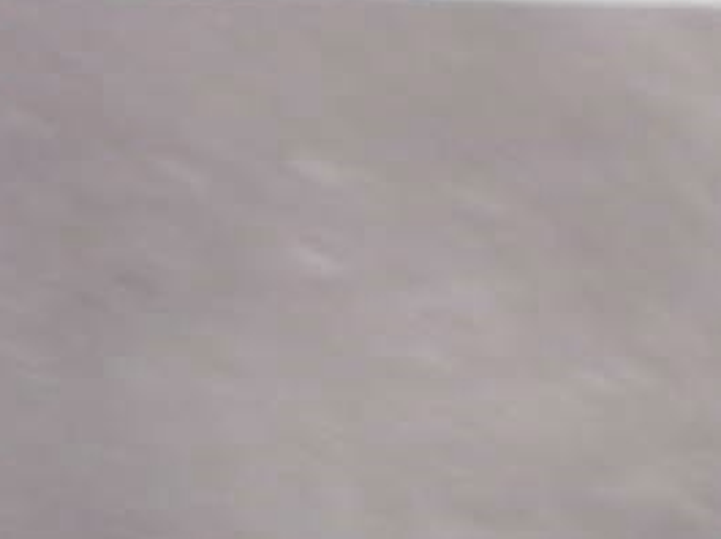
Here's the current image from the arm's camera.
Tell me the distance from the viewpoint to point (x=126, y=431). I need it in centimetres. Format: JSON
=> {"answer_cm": 46.8}
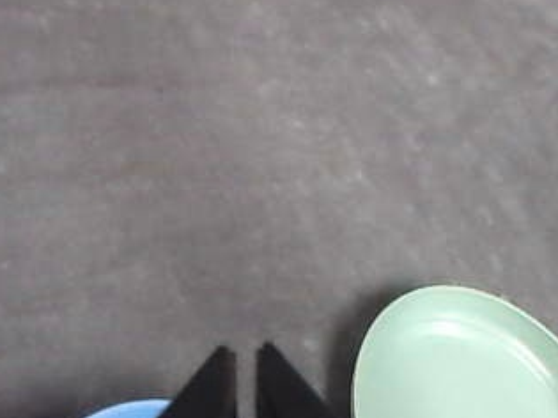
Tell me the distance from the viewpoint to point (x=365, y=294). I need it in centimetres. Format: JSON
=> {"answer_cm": 52.3}
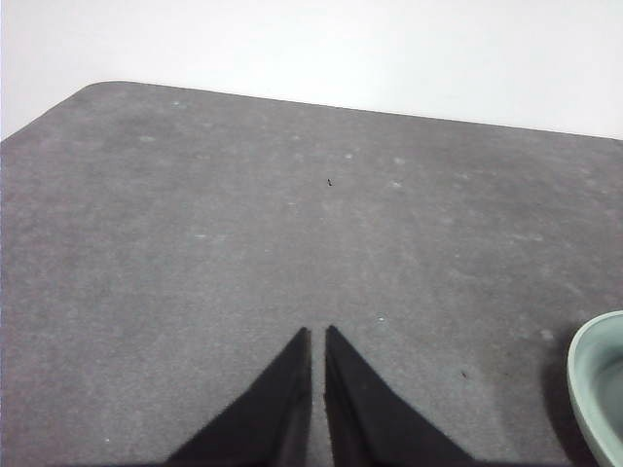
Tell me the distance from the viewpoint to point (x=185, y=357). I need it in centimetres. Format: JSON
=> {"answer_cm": 26.1}
